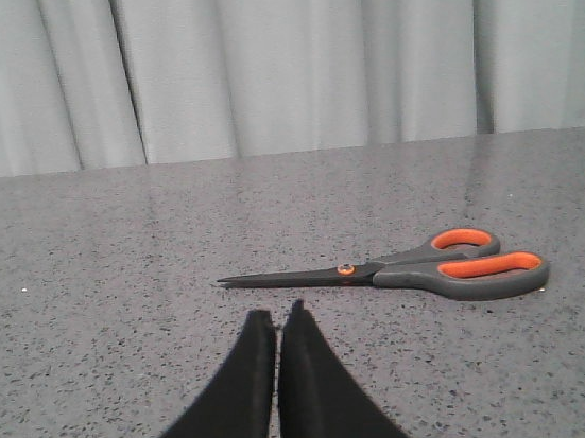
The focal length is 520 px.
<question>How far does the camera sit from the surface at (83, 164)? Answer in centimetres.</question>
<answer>59.7 cm</answer>
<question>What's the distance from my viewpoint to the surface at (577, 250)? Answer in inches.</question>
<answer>14.1 in</answer>
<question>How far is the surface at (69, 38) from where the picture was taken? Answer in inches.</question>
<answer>21.4 in</answer>
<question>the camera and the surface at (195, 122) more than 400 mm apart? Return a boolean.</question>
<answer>true</answer>
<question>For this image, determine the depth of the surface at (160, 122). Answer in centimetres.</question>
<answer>57.9 cm</answer>
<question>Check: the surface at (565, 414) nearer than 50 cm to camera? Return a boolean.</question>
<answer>true</answer>
